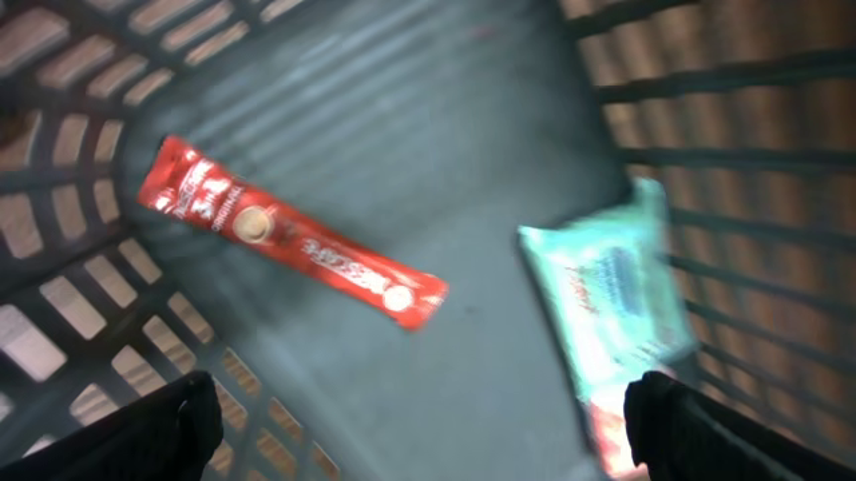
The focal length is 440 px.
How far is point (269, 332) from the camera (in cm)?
23.0
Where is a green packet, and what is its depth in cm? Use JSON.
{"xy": [598, 262], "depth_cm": 23.5}
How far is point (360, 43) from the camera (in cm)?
20.6
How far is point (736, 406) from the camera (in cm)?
28.1
